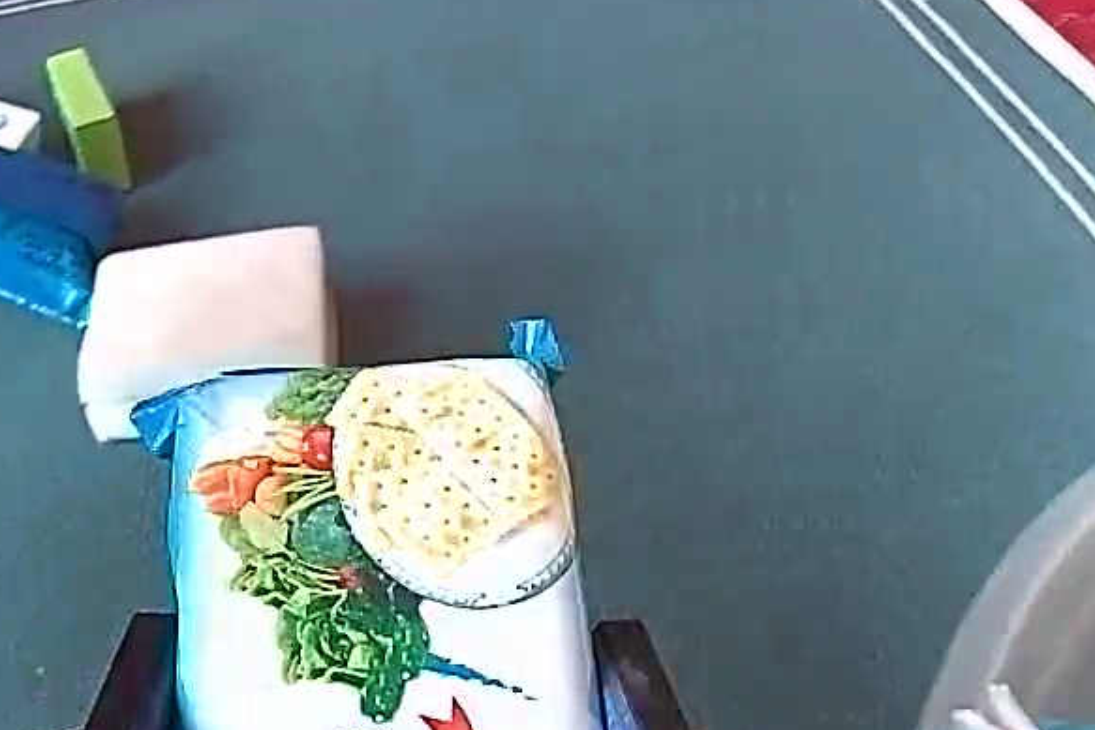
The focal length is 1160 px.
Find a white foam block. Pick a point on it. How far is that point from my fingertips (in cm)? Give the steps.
Where the fingertips would meet: pixel (386, 665), depth ≈ 12.9 cm
White foam block: pixel (173, 314), depth ≈ 27.8 cm
Forward = object depth − fingertip depth = 27.8 − 12.9 = 14.9 cm
Right of the fingertips ≈ -5.0 cm
Down from the fingertips ≈ -4.4 cm
Total distance = √(forward² + right² + down²) = √(14.9² + (-5.0)² + (-4.4)²) = 16.3 cm
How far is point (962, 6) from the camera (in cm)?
41.5
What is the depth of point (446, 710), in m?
0.101
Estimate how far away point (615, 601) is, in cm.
23.0
